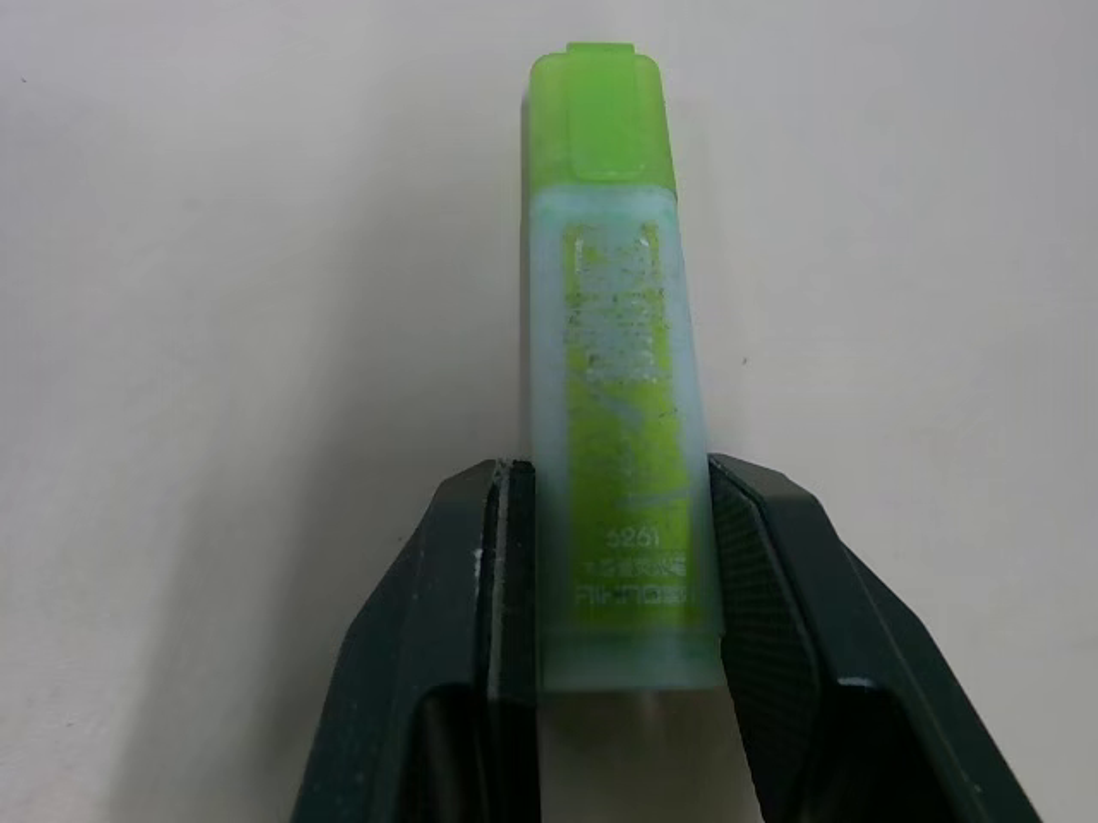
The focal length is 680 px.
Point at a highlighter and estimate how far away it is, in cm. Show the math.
Pixel: (613, 369)
Endpoints: (528, 371), (693, 363)
Span in pixels = sqrt((693 - 528)^2 + (371 - 363)^2) = 165 px
True span: about 2.2 cm
Distance from the camera = focal length * true span / span in pixels = 680 * 2.2 / 165 = 9.1 cm
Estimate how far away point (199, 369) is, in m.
0.110
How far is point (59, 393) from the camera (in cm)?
10.6
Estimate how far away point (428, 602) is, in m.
0.062
